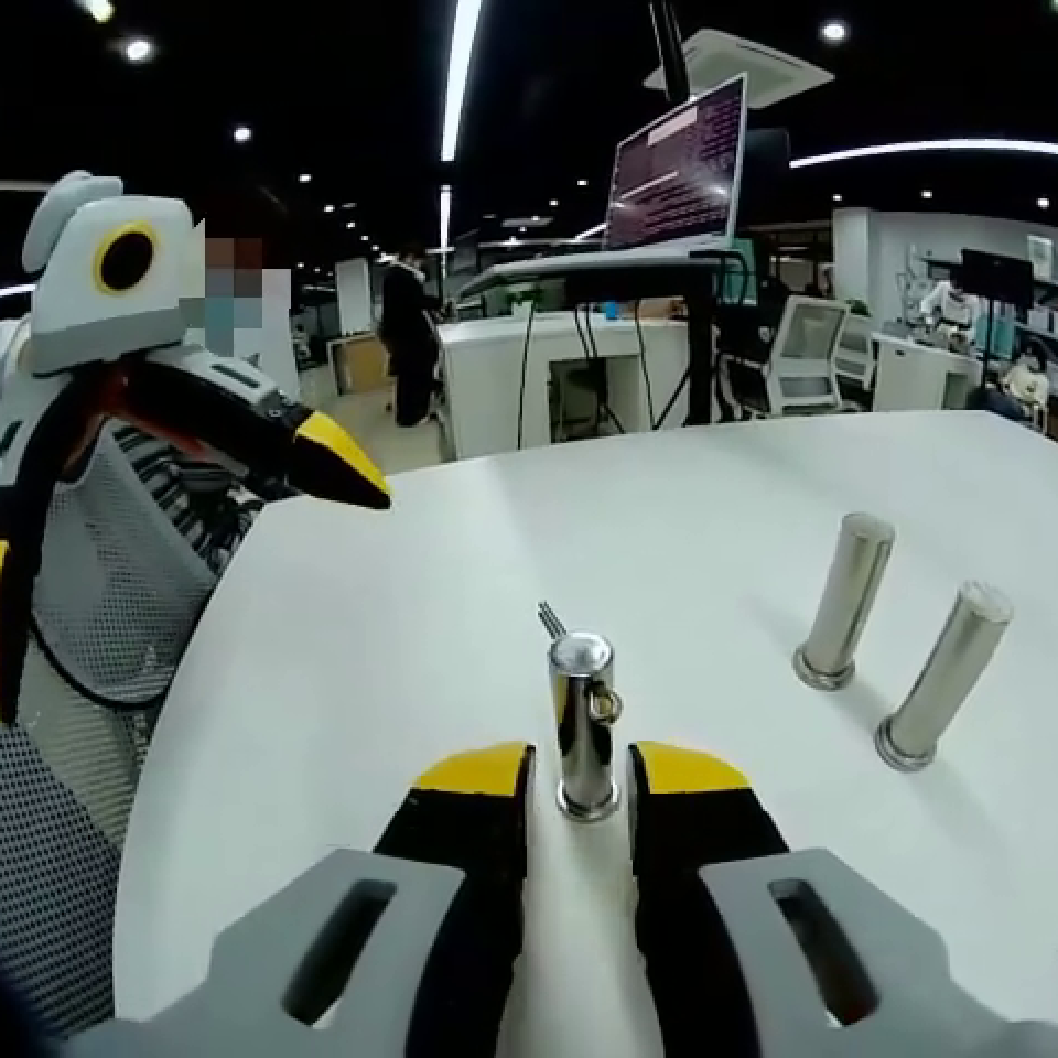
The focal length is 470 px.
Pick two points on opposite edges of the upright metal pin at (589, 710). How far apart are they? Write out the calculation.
Actual span ≈ 1.4 cm
Endpoints: (556, 714), (620, 708)
Span in the image = √((620 - 556)² + (714 - 708)²) = 64 px
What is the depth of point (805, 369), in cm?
172.5
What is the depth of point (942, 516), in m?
0.257
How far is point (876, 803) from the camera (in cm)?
10.3
